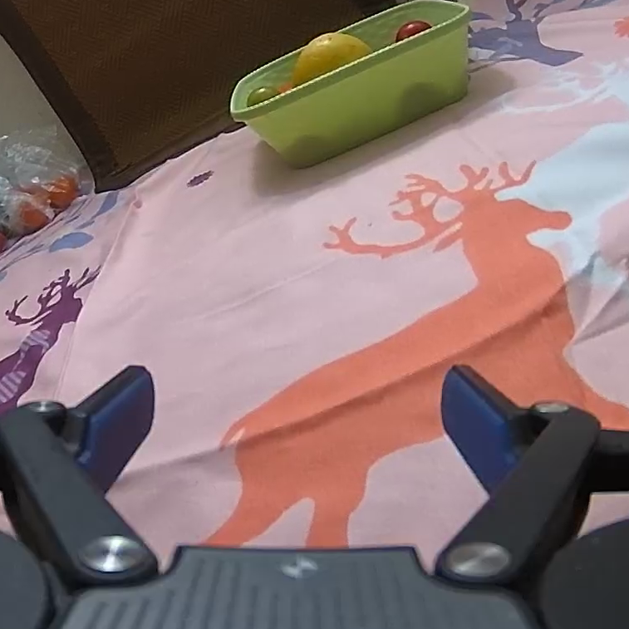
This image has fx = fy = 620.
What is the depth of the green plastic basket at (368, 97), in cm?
40.5
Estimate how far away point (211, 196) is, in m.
0.456
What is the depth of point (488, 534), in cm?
6.0
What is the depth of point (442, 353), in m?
0.216
